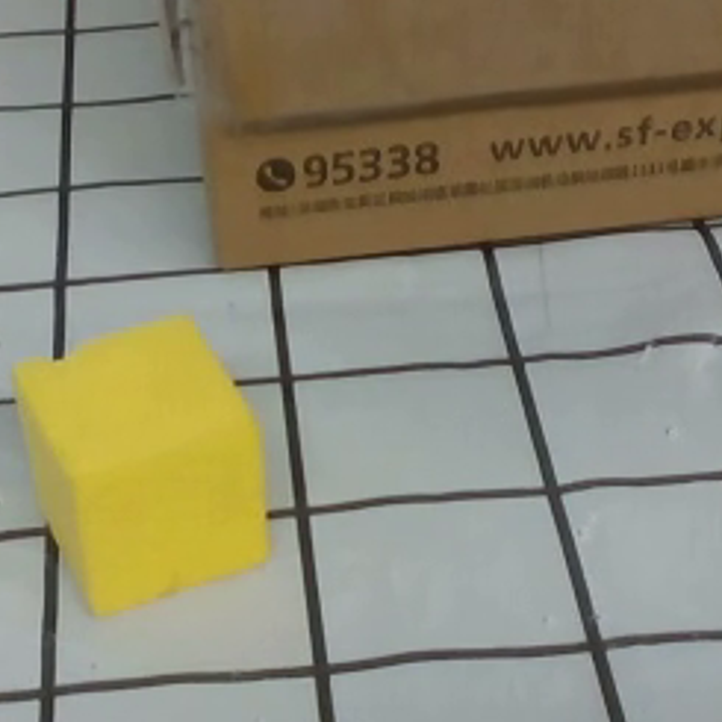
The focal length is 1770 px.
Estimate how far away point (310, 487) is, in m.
0.354
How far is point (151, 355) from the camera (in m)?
0.331
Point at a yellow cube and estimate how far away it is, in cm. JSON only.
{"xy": [139, 428], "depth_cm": 31.5}
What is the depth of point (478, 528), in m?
0.341
